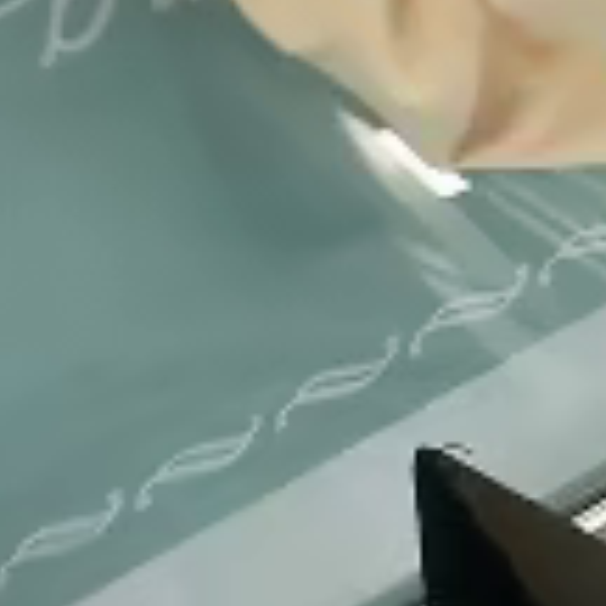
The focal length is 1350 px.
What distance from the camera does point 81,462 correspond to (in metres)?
0.286

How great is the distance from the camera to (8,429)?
27.5 centimetres

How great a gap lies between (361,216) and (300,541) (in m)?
0.082

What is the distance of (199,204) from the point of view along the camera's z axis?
0.275 metres

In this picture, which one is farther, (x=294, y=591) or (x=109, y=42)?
(x=294, y=591)

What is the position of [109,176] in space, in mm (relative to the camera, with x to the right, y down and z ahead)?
(-38, -25, 264)

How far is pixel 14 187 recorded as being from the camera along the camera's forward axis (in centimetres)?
25.6

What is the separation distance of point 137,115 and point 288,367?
7.0 centimetres

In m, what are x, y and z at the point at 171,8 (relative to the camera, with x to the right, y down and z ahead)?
(-0.025, -0.056, 0.256)

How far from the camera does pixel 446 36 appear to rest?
0.275 metres

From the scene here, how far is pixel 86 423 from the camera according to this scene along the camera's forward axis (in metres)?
0.283

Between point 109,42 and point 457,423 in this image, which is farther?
point 457,423

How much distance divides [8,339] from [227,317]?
0.048 metres

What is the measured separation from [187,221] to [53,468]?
60 millimetres

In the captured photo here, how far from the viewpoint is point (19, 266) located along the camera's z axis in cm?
26.3

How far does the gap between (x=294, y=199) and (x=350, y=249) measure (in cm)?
1.9

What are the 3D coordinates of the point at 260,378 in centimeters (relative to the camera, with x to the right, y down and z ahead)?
(-0.9, 1.7, 29.8)

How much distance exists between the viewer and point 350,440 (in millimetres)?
316

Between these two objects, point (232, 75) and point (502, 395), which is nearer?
point (232, 75)

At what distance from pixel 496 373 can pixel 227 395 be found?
7.0 centimetres

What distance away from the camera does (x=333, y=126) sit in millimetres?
281
